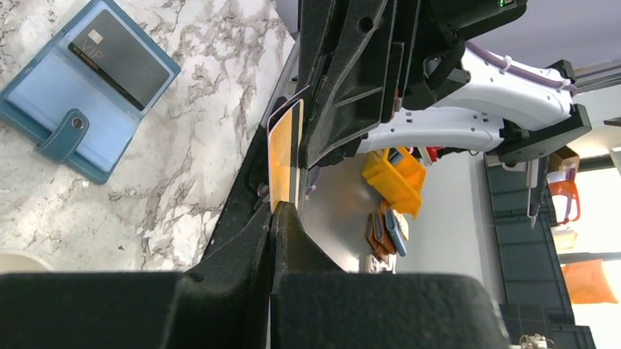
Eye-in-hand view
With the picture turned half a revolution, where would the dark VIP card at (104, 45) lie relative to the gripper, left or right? right
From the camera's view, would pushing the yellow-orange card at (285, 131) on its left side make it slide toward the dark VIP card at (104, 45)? no
